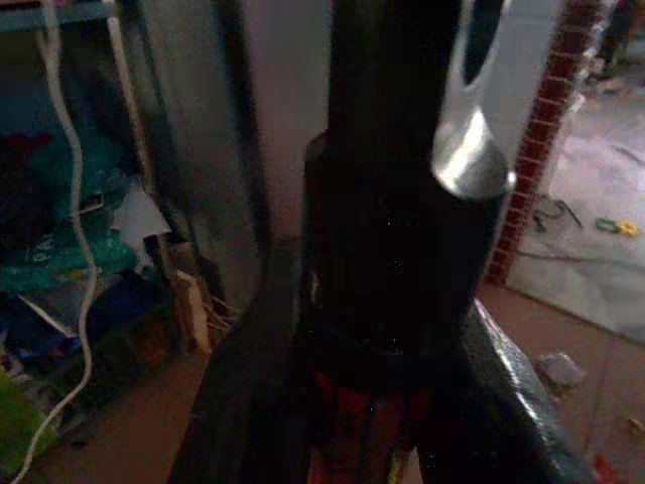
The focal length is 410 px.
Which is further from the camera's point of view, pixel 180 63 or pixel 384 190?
pixel 180 63

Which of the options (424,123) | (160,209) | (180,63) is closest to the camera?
(424,123)

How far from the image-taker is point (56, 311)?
726 mm

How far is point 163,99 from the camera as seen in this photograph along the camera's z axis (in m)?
0.739

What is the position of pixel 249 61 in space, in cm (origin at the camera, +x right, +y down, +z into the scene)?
(-11.2, -26.0, 59.4)

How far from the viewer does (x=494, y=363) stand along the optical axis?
0.200 feet

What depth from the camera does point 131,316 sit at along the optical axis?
2.720 feet

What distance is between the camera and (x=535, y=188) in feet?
3.380

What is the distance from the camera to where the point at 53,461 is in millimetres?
839

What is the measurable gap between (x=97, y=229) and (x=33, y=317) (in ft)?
0.667

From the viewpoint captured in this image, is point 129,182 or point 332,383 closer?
point 332,383

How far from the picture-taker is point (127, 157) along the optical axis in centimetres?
86.7

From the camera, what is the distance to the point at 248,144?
0.669m

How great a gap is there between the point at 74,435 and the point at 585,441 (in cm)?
107.7

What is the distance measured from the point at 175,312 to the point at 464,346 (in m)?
0.966

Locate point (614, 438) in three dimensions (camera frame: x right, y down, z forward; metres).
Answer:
(0.607, 0.418, 0.865)

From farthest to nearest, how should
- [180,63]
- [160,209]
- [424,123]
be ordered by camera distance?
[160,209] > [180,63] > [424,123]

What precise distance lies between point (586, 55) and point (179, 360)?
114.6 cm

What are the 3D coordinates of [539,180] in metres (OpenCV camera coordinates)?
(0.530, -0.147, 1.018)

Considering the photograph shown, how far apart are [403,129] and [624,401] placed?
1165 mm

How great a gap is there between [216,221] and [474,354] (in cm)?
82.3

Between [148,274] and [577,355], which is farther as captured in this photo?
[577,355]

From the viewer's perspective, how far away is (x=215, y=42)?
0.586 metres
